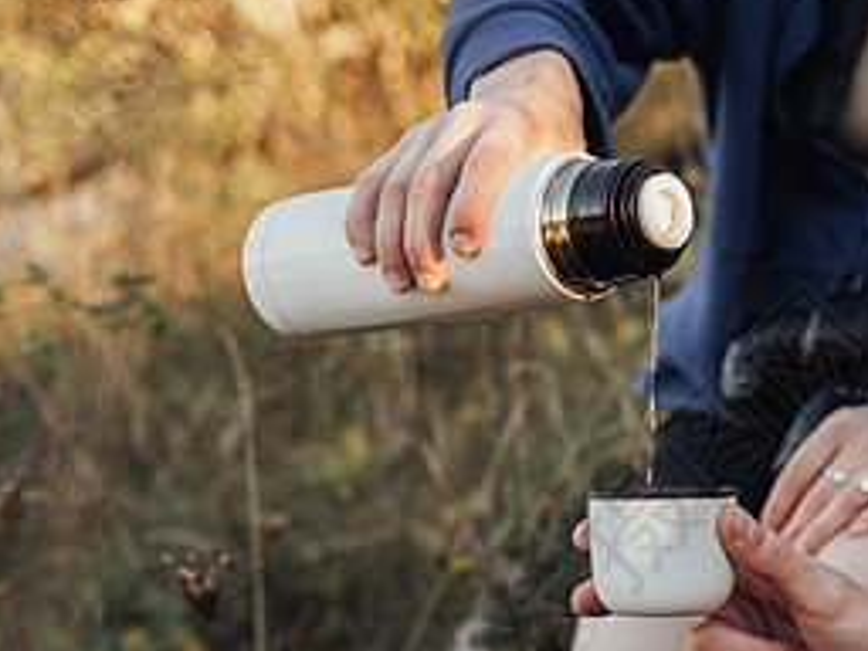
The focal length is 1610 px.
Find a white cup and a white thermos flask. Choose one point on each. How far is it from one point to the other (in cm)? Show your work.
White cup: at (659, 550), depth ≈ 71.4 cm
White thermos flask: at (510, 262), depth ≈ 77.7 cm
Offset in the image plane ≈ 15.4 cm
Depth offset = 77.7 - 71.4 = 6.3 cm
Distance = √(offset in the image plane² + depth offset²) = √(15.4² + 6.3²) = 16.6 cm
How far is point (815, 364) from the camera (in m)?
1.05
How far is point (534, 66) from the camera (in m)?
0.89
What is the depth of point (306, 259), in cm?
83.2
